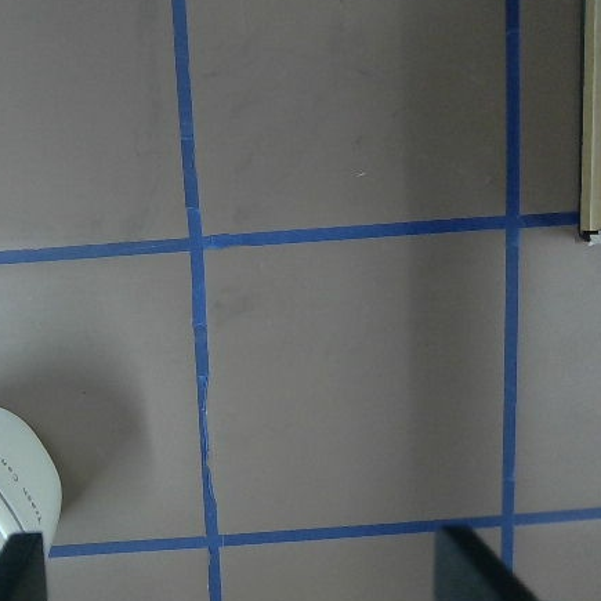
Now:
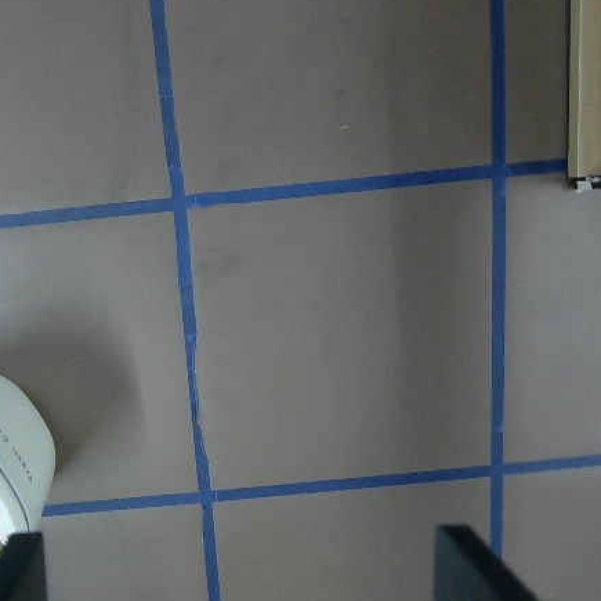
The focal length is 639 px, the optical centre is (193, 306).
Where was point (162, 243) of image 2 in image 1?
[178, 283]
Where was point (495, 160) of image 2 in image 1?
[509, 212]
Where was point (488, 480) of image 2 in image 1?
[499, 530]
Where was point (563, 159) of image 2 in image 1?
[575, 213]
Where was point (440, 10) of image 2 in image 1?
[457, 64]
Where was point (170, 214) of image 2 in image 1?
[187, 255]
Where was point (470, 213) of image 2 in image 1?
[484, 262]
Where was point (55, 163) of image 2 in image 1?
[75, 201]
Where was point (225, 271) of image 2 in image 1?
[240, 312]
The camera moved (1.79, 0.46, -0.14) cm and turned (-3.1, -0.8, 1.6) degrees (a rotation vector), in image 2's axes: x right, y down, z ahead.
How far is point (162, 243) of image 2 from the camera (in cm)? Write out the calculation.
Match in image 1: (178, 283)
Lens distortion: small
Corrected for the turn = (178, 283) rotated by (3.1, 0.8, -1.6) degrees = (186, 249)
Disparity in x = 186 - 162 = 24 px
Pixels from centre = 186 - 193 = -7 px
Depth = (focal length * move right - pixels from centre * move ahead) / disparity = (639 * 1.79 - (-7) * (-0.14)) / 24 = (1143.81 - 0.98) / 24 = 1142.83 / 24 = 47.6 cm
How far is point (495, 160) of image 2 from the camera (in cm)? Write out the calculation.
Match in image 1: (509, 212)
Lens distortion: small
Corrected for the turn = (509, 212) rotated by (3.1, 0.8, -1.6) degrees = (520, 166)
Disparity in x = 520 - 495 = 25 px
Pixels from centre = 520 - 193 = 327 px
Depth = (focal length * move right - pixels from centre * move ahead) / disparity = (639 * 1.79 - 327 * (-0.14)) / 25 = (1143.81 - (-45.78)) / 25 = 1189.59 / 25 = 47.6 cm
